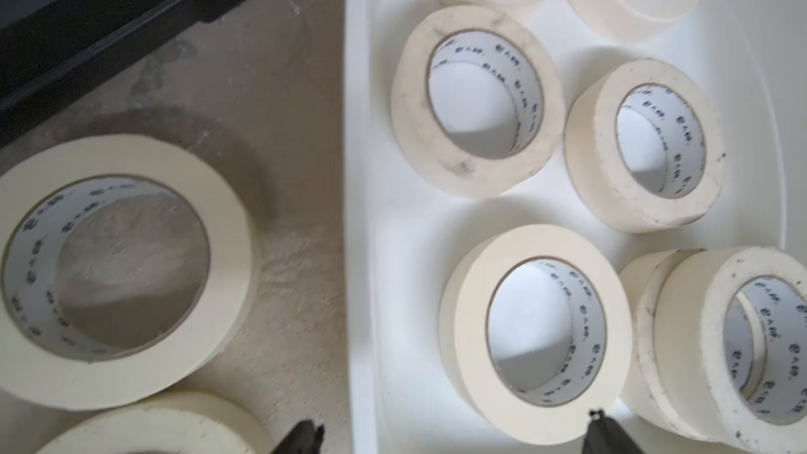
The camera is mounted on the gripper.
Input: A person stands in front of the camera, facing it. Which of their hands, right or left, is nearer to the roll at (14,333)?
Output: right
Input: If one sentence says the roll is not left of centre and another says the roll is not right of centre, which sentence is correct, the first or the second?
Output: the second
